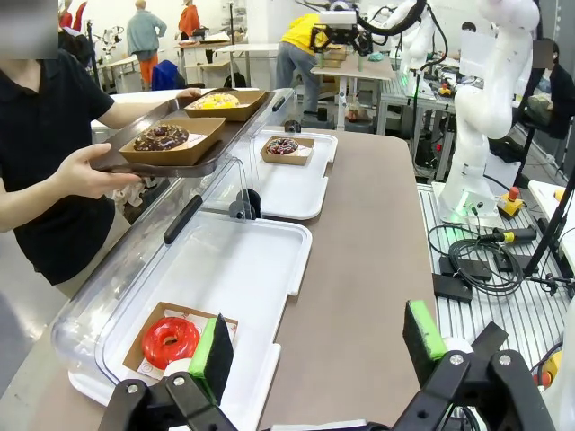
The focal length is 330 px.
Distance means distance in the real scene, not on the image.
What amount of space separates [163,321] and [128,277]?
149 millimetres

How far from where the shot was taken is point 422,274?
1.921 ft

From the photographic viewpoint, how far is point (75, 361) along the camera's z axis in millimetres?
296

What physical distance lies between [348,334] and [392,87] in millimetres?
2430

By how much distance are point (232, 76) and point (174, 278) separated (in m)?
3.412

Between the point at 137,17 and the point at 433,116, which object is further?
the point at 137,17

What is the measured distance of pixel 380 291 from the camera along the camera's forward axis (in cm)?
55.6

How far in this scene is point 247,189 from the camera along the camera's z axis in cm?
67.4

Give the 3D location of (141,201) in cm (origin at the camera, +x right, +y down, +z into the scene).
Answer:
(-82.6, -10.7, 172.8)

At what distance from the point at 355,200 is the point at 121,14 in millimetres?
5125

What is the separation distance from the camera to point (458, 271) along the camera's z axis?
2.432 feet

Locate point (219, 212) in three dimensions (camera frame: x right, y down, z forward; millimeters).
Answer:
(-150, -18, 720)

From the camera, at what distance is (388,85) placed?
245.0 cm

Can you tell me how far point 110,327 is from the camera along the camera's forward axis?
295 mm

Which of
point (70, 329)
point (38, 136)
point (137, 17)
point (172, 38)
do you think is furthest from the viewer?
point (172, 38)

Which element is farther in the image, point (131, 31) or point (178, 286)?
point (131, 31)

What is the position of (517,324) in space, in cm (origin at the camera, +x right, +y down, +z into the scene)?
(56.4, 25.5, 62.4)

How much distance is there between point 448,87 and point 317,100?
1193 mm

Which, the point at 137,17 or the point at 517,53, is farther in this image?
the point at 137,17

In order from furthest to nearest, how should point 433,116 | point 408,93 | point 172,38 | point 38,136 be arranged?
point 172,38, point 433,116, point 408,93, point 38,136

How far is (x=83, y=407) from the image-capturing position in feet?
1.182

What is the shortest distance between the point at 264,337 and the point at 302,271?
13.9cm

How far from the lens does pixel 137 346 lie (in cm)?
43.8
